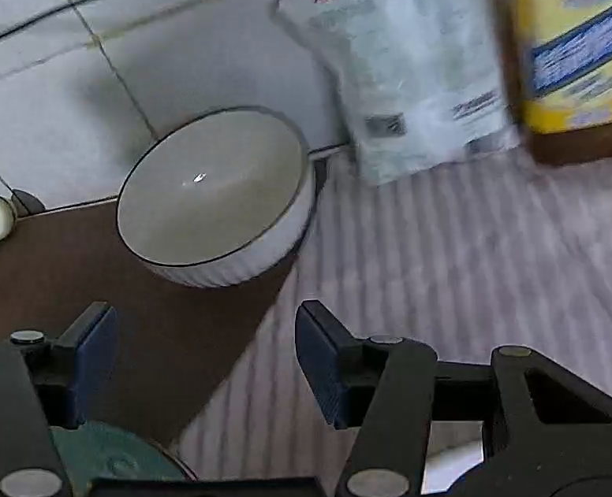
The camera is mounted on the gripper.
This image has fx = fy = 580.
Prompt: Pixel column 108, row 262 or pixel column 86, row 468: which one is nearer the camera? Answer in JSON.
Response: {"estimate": "pixel column 86, row 468"}

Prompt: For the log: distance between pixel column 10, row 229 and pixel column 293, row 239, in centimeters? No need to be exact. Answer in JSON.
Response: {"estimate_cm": 26}

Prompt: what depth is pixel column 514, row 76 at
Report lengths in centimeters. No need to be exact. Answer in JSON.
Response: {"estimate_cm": 33}

